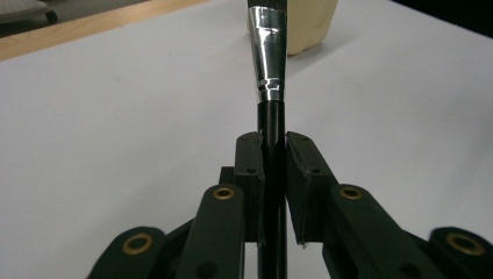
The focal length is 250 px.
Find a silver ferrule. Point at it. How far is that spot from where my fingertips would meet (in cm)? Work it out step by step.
Where the fingertips would meet: pixel (268, 156), depth ≈ 11.4 cm
Silver ferrule: pixel (268, 20), depth ≈ 9.7 cm
Ahead = object depth - fingertip depth = 9.7 - 11.4 = -1.7 cm
Right of the fingertips ≈ -0.1 cm
Down from the fingertips ≈ -5.4 cm
Total distance = √(ahead² + right² + down²) = √((-1.7)² + (-0.1)² + (-5.4)²) = 5.7 cm
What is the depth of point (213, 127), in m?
0.221
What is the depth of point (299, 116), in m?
0.236
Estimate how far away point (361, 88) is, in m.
0.268
